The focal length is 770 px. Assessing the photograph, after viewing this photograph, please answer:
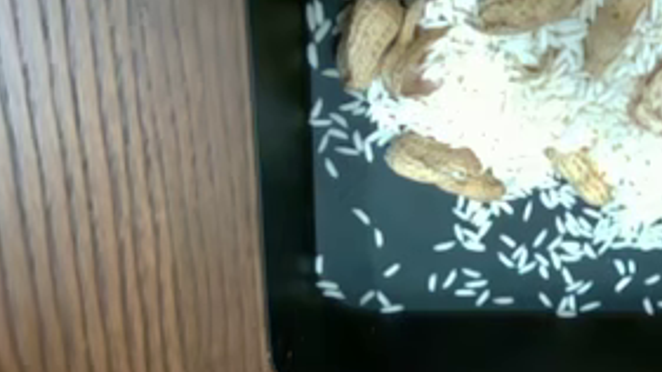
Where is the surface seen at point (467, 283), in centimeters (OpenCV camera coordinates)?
(4.2, 3.0, 23.3)

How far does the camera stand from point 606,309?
9.24 inches

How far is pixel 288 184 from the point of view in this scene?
0.20 meters

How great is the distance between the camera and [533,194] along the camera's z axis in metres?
0.22

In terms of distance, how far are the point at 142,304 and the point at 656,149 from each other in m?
0.16

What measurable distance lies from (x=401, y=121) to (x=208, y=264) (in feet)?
0.25

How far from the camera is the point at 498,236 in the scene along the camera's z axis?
0.23 m

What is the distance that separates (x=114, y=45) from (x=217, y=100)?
0.03m

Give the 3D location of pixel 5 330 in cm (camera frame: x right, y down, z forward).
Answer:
(-10.6, 4.8, 25.3)

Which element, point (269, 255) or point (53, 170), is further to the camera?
point (53, 170)

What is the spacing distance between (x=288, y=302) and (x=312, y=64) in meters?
0.06

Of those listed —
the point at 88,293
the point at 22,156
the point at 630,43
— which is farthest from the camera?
the point at 88,293

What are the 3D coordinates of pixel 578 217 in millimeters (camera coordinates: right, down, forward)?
(73, 9, 221)

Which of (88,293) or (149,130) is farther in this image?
(88,293)

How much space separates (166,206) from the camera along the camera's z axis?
0.756 ft

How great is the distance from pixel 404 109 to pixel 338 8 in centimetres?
3.1

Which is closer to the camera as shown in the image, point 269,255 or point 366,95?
point 269,255

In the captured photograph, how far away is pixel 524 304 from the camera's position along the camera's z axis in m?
0.23

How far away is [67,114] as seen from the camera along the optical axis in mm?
219

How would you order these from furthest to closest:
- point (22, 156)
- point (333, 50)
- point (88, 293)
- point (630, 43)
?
point (88, 293)
point (22, 156)
point (333, 50)
point (630, 43)

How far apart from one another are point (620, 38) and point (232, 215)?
0.387ft

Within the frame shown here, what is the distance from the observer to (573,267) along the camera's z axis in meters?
0.23

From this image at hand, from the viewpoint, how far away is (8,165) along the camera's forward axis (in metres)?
0.23
